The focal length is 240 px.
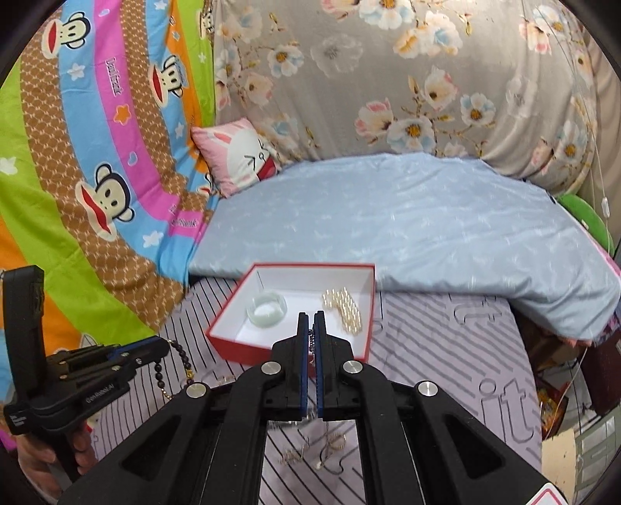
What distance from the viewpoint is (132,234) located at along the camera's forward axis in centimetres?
50.9

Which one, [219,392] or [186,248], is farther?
[186,248]

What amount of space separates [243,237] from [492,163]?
1.069 m

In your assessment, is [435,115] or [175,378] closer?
[175,378]

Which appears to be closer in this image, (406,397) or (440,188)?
(406,397)

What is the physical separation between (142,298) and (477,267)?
0.743m

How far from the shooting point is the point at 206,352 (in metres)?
0.362

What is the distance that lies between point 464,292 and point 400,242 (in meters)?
0.173

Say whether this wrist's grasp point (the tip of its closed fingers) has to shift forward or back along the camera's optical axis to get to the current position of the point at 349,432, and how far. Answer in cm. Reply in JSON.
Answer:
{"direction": "forward", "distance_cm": 10.2}

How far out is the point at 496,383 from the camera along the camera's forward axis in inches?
8.68

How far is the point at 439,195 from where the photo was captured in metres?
0.662

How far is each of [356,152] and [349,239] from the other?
2.307ft

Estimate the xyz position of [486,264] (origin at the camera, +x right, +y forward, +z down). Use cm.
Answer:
(33.8, 37.9, 0.5)

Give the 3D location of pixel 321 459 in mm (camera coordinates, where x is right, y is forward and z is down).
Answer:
(11, 207, 227)

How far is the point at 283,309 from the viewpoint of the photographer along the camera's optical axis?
41.2 cm

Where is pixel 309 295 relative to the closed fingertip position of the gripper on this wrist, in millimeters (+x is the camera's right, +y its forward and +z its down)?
(-6, 320, 26)

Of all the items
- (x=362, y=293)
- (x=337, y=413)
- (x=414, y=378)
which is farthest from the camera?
(x=362, y=293)

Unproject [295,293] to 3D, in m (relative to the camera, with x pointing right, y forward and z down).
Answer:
(-0.032, 0.458, 0.062)

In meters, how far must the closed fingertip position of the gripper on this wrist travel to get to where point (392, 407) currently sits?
0.076

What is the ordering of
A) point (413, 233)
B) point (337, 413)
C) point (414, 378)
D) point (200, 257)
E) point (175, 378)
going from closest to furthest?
point (337, 413), point (414, 378), point (175, 378), point (413, 233), point (200, 257)

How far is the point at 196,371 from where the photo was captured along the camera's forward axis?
0.330 metres

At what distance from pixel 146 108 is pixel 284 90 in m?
0.611

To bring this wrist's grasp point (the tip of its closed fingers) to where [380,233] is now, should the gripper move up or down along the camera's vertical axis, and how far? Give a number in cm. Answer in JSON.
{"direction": "up", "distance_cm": 10.0}

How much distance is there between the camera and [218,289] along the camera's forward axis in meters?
0.505

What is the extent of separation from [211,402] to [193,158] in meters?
1.013

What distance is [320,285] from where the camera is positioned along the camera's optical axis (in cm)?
44.0

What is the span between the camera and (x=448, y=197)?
642 millimetres
